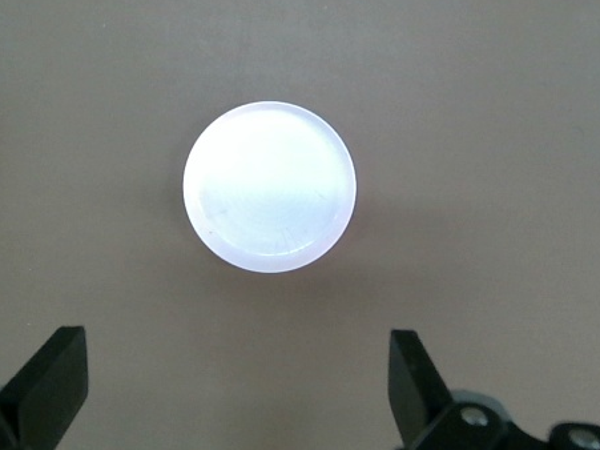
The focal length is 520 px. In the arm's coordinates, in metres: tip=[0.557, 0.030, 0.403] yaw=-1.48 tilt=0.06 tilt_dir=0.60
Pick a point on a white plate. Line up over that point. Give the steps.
White plate: pixel (269, 183)
Spot straight below the gripper: (275, 186)
Error right in the image ≈ -0.007 m
Error up in the image ≈ 0.004 m
Image right, in the arm's axes = (cos(yaw), sin(yaw)) = (cos(-1.48), sin(-1.48)) = (0.091, -0.996)
Image up, in the arm's axes = (-sin(yaw), cos(yaw)) = (0.996, 0.091)
Move = error right · image right + error up · image up = -0.007 · (0.091, -0.996) + 0.004 · (0.996, 0.091) = (0.003, 0.007) m
Goal = tip + move = (0.557, 0.030) + (0.003, 0.007) = (0.560, 0.037) m
Length of the move = √(0.003² + 0.007²) = 0.008 m
Lined up to begin with (within 0.02 m)? 0.008 < 0.02, so yes
